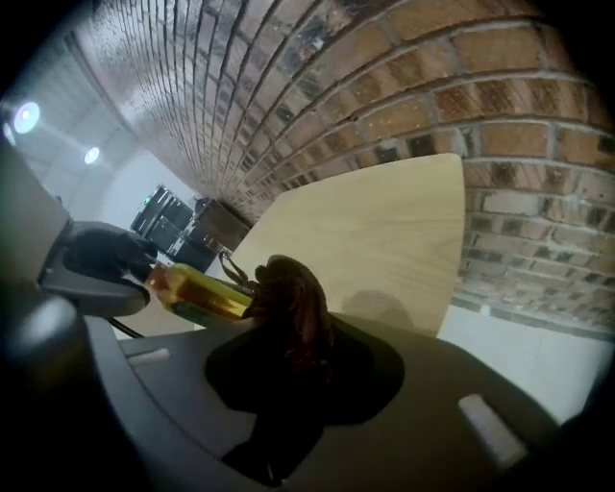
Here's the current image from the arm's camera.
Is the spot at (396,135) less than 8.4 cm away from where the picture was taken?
no
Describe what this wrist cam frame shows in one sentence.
A fisheye view past dark gripper parts shows a shiny yellow item and a bunched dark reddish-brown item in front of a light wood surface, with a brick wall behind.
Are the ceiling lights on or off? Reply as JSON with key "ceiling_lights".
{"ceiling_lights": "on"}
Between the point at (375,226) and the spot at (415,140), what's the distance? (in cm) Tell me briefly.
Somewhere around 17.5 cm.
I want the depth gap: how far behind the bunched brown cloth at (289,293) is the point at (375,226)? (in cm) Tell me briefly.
Around 8.8 cm, I think.
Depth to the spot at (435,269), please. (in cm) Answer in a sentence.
It's about 10.4 cm away.
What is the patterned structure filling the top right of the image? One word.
wall
